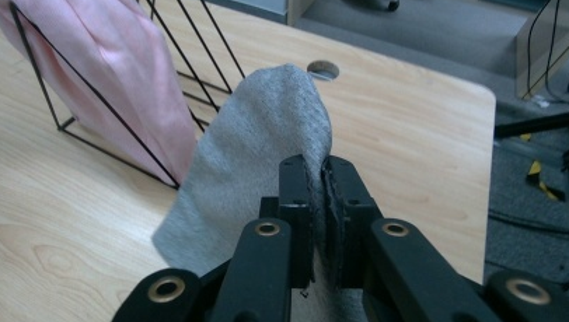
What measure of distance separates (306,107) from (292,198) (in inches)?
2.52

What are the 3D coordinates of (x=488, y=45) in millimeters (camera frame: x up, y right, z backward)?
(600, 1058, -1554)

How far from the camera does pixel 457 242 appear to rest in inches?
12.08

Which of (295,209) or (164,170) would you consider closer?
(295,209)

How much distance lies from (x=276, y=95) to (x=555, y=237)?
127.3 cm

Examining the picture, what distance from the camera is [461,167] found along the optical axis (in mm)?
362

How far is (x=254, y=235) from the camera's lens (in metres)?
0.07

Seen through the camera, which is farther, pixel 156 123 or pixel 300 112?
pixel 156 123

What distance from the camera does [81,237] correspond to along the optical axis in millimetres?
295

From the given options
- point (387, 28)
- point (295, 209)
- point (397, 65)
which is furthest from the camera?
point (387, 28)

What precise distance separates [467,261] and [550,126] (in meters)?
1.08

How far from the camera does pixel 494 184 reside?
3.575 feet

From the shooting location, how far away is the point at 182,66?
1.486 feet

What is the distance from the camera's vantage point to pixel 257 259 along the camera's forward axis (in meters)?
0.06

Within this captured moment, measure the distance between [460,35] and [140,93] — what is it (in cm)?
182.0

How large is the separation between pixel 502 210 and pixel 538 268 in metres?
0.20

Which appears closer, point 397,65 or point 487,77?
point 397,65

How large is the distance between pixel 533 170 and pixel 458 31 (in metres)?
0.89

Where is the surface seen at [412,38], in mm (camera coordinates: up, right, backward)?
(637, 666, -1564)

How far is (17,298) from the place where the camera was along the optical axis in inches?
10.29

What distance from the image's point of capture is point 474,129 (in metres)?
0.40

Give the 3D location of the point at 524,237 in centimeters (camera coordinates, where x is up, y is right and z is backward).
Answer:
(-25.4, 79.7, -99.3)

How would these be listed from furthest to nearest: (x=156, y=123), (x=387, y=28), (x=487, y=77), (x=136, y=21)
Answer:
(x=387, y=28) > (x=487, y=77) > (x=156, y=123) > (x=136, y=21)
